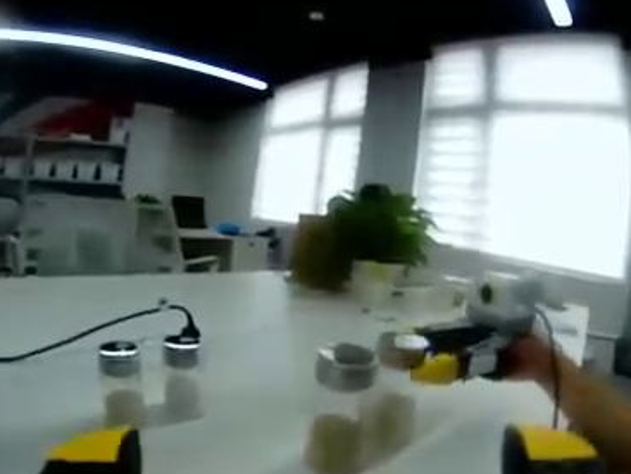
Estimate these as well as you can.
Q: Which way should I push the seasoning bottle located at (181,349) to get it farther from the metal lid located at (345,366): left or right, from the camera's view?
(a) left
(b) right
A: a
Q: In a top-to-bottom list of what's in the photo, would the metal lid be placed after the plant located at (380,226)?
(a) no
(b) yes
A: b
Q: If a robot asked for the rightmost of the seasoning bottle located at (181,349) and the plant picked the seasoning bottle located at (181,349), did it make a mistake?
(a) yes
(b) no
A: a
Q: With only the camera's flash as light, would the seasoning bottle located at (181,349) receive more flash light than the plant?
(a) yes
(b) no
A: a
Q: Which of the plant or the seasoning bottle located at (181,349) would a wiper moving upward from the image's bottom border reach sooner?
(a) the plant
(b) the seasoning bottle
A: b
